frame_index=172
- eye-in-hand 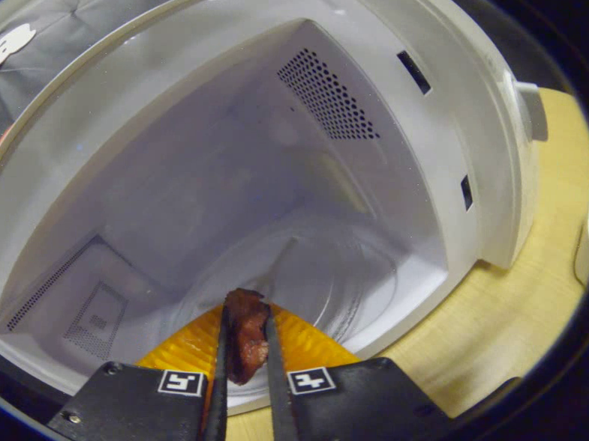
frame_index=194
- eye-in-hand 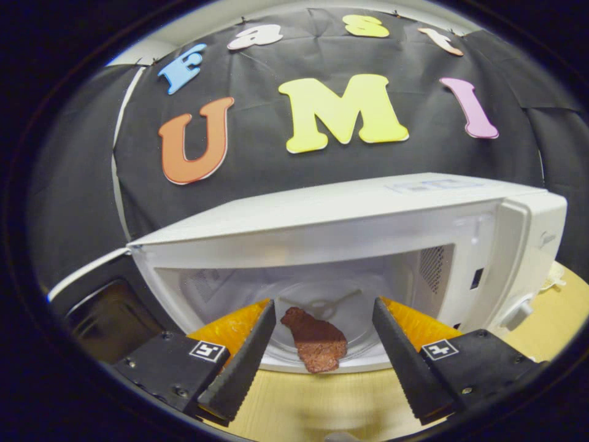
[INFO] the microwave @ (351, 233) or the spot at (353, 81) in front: the microwave @ (351, 233)
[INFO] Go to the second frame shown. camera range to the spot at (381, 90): 0.455 m
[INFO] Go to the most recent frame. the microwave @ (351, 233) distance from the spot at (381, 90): 0.652 m
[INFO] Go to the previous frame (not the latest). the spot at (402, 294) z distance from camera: 0.177 m
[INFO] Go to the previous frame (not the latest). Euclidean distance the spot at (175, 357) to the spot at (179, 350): 0.006 m
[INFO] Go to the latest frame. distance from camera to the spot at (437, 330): 0.072 m
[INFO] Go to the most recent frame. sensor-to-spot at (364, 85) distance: 0.463 m
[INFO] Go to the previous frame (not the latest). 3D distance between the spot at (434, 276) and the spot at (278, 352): 0.147 m
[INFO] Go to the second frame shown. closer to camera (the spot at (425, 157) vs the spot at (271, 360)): the spot at (271, 360)
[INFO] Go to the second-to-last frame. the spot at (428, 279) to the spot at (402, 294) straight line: 0.026 m
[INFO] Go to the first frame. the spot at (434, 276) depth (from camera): 0.167 m
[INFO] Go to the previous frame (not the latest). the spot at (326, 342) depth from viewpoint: 0.092 m
